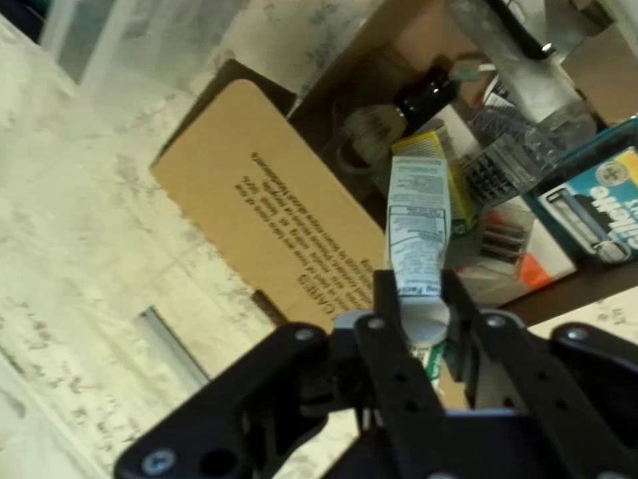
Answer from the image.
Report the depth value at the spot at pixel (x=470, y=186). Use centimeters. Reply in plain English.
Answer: The distance between the lens and the spot at pixel (x=470, y=186) is 45.0 centimeters.
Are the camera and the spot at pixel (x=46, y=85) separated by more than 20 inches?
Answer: Yes.
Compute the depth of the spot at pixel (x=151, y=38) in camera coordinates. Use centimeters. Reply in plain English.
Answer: Relative to the camera, the spot at pixel (x=151, y=38) sits at a depth of 45.4 centimeters.
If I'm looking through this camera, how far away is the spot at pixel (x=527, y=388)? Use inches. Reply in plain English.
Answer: The camera sees the spot at pixel (x=527, y=388) at a depth of 3.7 inches.
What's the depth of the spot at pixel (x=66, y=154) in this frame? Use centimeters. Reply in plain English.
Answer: From where the picture was taken, the spot at pixel (x=66, y=154) is about 79.7 centimeters away.
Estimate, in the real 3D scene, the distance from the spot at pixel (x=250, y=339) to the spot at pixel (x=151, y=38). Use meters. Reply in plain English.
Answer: The real-world distance between the spot at pixel (x=250, y=339) and the spot at pixel (x=151, y=38) is approximately 0.471 meters.
